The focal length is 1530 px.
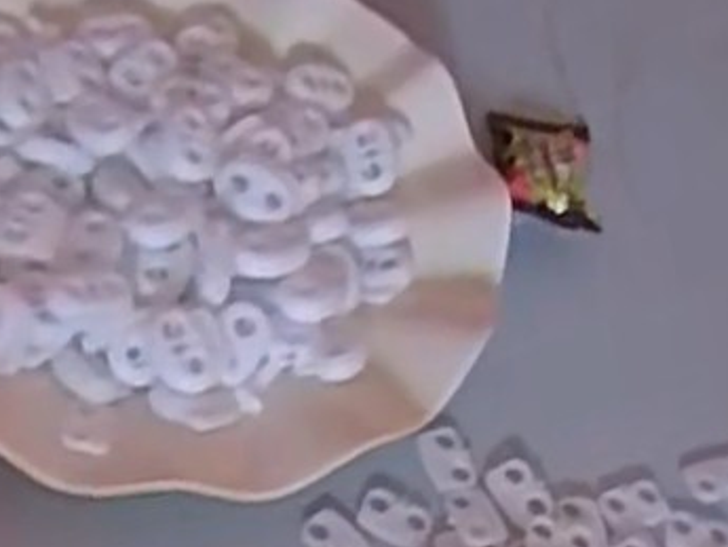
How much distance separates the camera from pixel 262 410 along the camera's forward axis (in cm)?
37.8

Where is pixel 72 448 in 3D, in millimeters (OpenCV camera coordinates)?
(-69, 41, 355)

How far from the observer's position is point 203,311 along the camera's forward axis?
1.234ft

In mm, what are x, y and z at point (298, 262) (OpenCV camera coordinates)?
(-17, -3, 398)

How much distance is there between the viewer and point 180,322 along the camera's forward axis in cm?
36.9

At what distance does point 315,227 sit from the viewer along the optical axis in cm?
40.8

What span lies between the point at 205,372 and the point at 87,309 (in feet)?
0.107

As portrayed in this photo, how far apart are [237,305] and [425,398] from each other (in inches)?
2.07

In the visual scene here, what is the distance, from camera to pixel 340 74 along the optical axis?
450mm

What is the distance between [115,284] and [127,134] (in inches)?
1.99

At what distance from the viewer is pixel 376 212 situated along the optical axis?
42.4cm

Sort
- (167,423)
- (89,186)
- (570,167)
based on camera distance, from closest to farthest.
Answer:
(167,423), (89,186), (570,167)

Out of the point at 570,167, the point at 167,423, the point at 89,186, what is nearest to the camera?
the point at 167,423

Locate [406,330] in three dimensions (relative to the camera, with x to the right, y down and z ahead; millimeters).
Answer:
(11, 15, 400)

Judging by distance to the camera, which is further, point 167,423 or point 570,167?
point 570,167

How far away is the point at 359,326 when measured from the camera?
397 millimetres

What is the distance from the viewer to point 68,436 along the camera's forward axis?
35.9cm

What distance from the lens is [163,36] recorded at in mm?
437

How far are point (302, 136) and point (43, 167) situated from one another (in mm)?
73

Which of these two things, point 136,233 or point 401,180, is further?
point 401,180

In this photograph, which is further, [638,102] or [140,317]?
[638,102]

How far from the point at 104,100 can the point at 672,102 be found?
0.194 m
